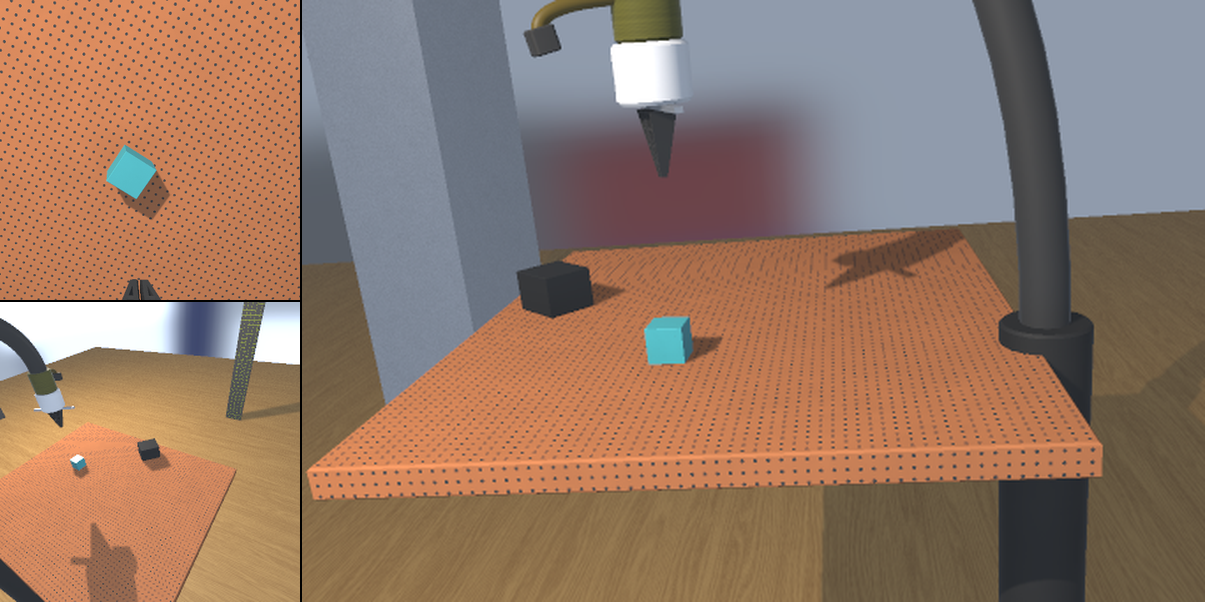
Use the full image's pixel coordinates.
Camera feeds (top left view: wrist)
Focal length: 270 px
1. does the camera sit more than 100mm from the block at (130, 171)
yes
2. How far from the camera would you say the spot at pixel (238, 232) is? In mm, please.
358mm
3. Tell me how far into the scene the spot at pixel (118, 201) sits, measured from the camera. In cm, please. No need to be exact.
33cm
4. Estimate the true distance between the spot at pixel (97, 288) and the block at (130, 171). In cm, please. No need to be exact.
18cm
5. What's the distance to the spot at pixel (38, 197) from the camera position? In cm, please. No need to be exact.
31cm
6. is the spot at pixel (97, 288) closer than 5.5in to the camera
no
